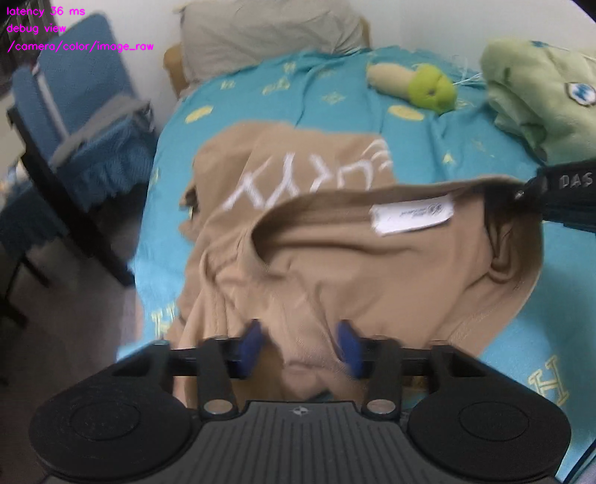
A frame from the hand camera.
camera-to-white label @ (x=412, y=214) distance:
16.1 cm
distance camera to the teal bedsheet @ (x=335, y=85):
59.1 cm
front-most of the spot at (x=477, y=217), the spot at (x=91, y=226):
the spot at (x=477, y=217)
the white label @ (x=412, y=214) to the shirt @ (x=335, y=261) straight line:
5.7 cm
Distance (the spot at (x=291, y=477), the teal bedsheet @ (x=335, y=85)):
73.3 cm
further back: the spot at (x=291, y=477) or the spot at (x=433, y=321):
the spot at (x=433, y=321)
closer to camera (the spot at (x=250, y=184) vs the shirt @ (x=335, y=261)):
the shirt @ (x=335, y=261)
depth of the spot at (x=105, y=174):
77.6 cm
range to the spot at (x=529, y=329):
18.2 cm
